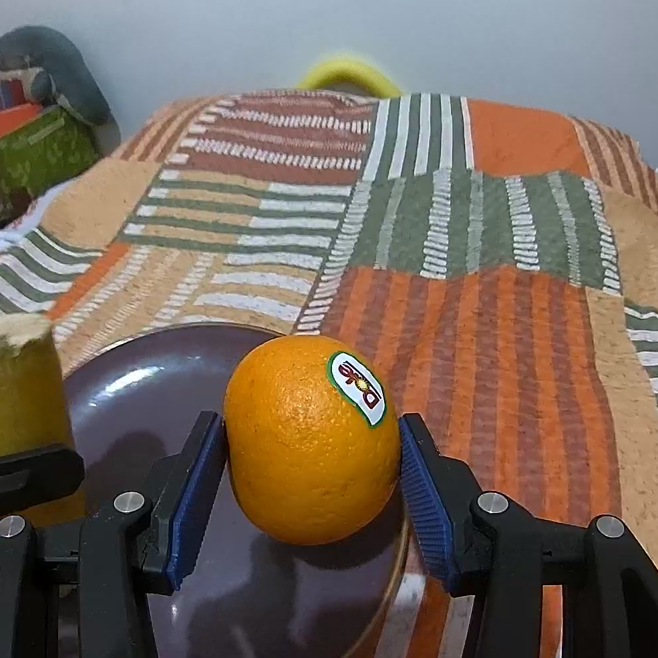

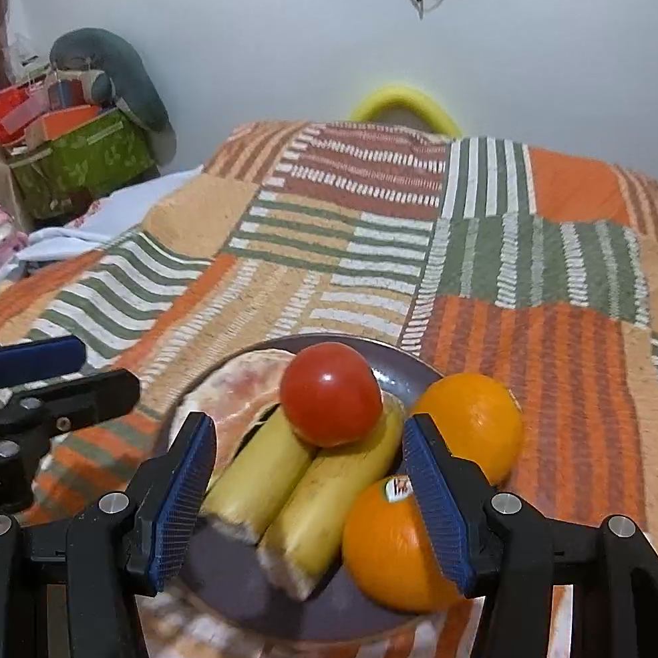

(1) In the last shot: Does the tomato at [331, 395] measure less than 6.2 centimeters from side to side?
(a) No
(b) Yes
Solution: b
